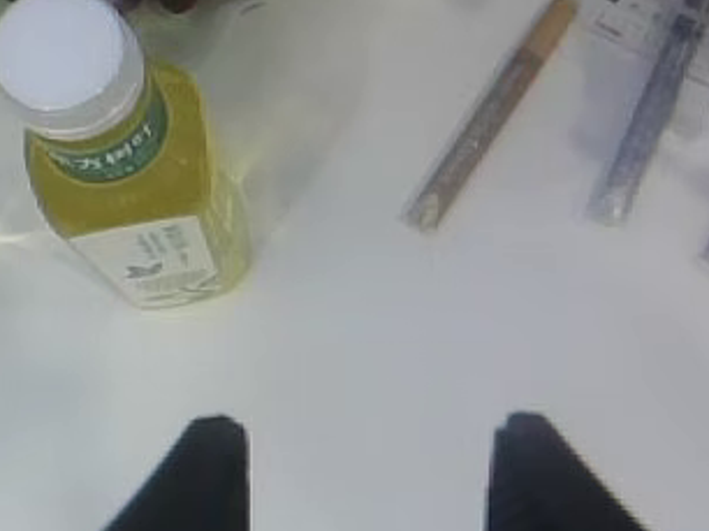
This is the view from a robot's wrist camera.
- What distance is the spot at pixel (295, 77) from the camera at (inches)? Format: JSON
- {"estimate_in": 20.7}
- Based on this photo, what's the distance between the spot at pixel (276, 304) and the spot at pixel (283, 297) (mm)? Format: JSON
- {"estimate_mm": 4}
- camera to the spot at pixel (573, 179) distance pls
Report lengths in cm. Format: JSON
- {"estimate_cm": 51.1}
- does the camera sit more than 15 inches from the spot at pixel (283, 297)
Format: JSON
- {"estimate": true}
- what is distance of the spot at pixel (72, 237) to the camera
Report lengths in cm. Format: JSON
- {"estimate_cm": 38.1}
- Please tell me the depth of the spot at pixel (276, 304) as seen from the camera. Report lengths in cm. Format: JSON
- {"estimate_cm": 49.9}
